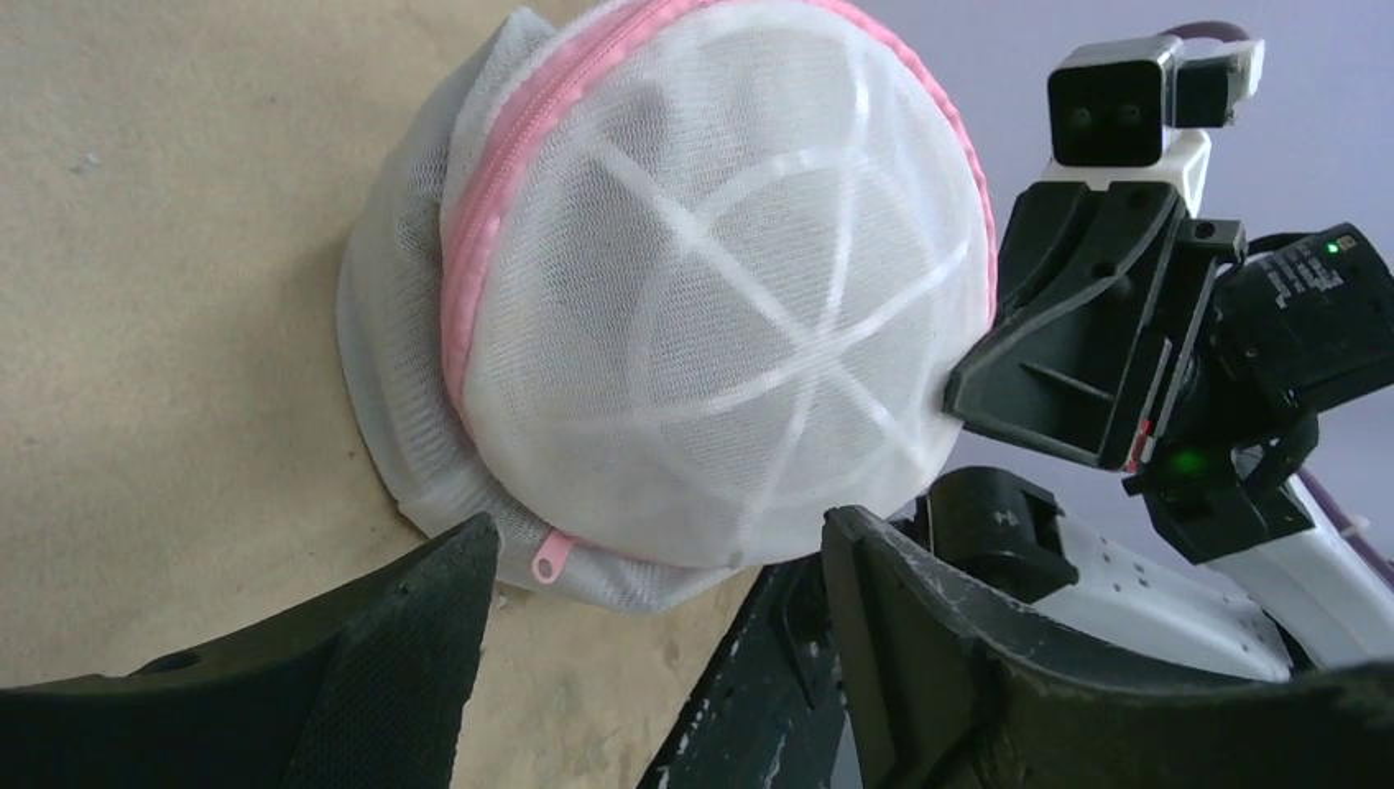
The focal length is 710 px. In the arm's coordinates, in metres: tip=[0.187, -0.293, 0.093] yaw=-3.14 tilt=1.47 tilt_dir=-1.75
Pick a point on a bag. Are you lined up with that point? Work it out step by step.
Bag: pixel (669, 258)
Spot straight below the gripper: (372, 579)
Offset right in the picture ~ -0.028 m, after correcting for the viewing angle (in raw pixels, the point is right of the landing spot)
Offset up in the picture ~ 0.043 m
Picture right, in the arm's axes = (cos(yaw), sin(yaw)) = (cos(-3.14), sin(-3.14)) = (-1.000, -0.002)
Picture up, in the arm's axes = (-sin(yaw), cos(yaw)) = (0.002, -1.000)
Move = offset right * picture right + offset up * picture up = -0.028 * (-1.000, -0.002) + 0.043 * (0.002, -1.000) = (0.028, -0.043) m
New position = tip + move = (0.187, -0.293) + (0.028, -0.043) = (0.215, -0.336) m
Distance to move = sqrt(0.028**2 + (-0.043)**2) = 0.051 m
Lined up (within 0.02 m)? 0.051 >= 0.02, so no
